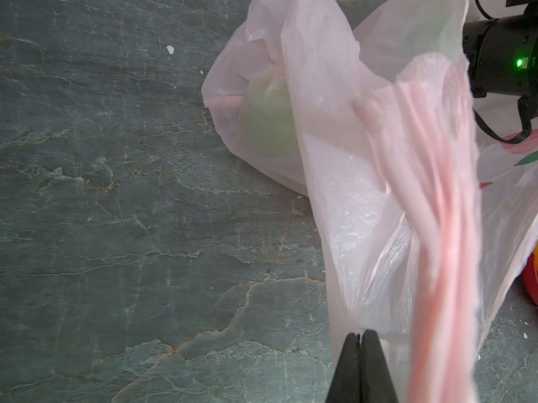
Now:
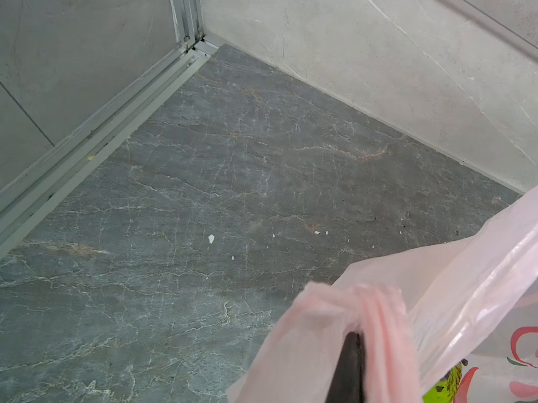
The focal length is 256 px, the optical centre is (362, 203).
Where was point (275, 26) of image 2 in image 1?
out of view
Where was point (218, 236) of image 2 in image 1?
[179, 48]
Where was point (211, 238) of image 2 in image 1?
[170, 48]
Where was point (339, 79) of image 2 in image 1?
out of view
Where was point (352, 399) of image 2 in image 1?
on the gripper
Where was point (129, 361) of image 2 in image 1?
[99, 154]
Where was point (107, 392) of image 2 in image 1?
[79, 179]
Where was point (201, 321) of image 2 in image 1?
[178, 126]
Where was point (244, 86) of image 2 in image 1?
out of view
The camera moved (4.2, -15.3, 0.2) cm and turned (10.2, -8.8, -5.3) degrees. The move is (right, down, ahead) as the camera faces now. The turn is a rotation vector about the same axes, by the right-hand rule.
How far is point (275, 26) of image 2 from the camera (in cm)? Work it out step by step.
Match in image 1: out of view, so can't triangulate
Depth by eye: about 45.7 cm
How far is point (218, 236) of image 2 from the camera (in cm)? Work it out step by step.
Match in image 1: (179, 48)
Lens distortion: small, but non-square pixels can throw off triangulation
Depth by eye: about 31.5 cm
